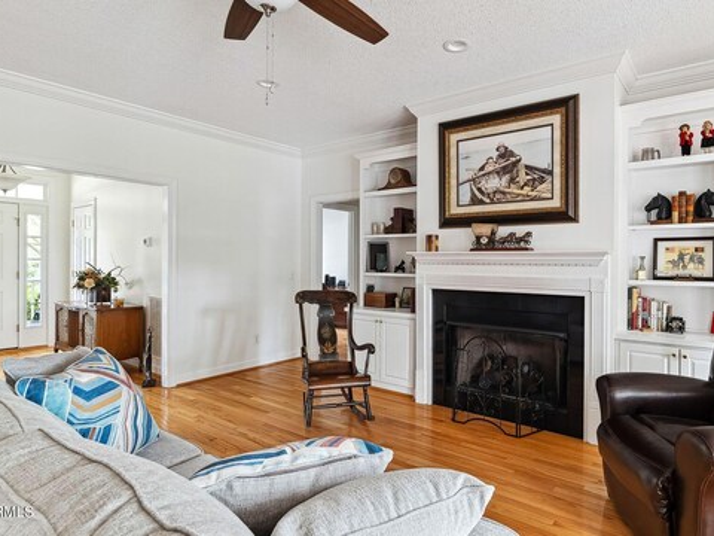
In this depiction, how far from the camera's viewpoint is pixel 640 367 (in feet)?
9.56

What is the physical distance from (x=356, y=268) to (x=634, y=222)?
15.4ft

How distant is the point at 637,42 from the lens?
8.94 ft

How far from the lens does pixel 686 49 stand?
2795 millimetres

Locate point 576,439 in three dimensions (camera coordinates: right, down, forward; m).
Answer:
(1.57, 1.23, 3.11)

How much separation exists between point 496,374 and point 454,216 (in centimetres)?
137

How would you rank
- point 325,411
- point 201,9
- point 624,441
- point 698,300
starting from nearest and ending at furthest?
point 624,441
point 201,9
point 698,300
point 325,411

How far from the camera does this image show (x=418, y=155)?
4.08 metres

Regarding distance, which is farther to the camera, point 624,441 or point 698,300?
point 698,300

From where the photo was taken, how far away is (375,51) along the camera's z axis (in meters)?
3.00

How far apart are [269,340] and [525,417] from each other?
10.7 ft

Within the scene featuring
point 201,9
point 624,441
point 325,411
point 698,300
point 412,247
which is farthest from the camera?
point 412,247

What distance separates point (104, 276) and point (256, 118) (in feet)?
9.46

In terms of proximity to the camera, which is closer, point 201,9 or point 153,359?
point 201,9

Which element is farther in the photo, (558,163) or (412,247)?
(412,247)

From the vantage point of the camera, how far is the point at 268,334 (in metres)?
5.65

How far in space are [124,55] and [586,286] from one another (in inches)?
140

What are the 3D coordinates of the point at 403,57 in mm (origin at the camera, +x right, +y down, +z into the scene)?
(325, -1426, 3060)

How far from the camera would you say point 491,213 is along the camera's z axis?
3.64 meters

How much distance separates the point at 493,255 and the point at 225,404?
2655 millimetres

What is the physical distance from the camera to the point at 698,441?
148 centimetres

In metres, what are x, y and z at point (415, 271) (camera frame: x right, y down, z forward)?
(0.55, 0.03, 4.16)

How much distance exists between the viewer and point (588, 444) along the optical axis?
303 cm
